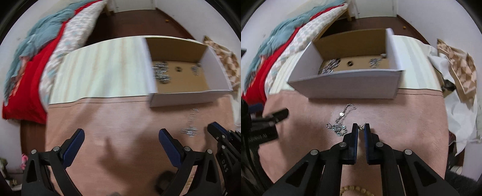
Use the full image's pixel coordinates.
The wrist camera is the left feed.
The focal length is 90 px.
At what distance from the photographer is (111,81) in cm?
20.6

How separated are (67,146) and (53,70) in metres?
0.305

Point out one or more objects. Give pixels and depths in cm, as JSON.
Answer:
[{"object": "striped pale sheet", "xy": [102, 68], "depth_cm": 22.4}]

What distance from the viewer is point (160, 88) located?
0.180 meters

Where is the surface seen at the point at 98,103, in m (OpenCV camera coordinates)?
(-0.049, 0.002, 0.194)

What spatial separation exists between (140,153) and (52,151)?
0.477 feet

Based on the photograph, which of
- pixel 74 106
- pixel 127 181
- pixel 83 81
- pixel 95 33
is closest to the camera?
pixel 127 181

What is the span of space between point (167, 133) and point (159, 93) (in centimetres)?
5.0

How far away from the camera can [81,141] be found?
98 millimetres

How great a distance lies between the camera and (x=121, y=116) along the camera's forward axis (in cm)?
17.9

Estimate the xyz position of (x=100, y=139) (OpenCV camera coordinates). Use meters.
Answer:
(-0.042, 0.075, 0.172)

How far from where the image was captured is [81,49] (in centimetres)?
28.0

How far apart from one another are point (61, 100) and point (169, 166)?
0.309 m

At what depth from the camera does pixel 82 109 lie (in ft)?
0.638

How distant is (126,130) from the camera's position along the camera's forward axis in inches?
6.66

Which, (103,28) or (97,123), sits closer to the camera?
(97,123)

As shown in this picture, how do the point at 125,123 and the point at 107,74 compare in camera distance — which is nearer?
the point at 125,123

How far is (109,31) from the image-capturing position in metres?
1.015
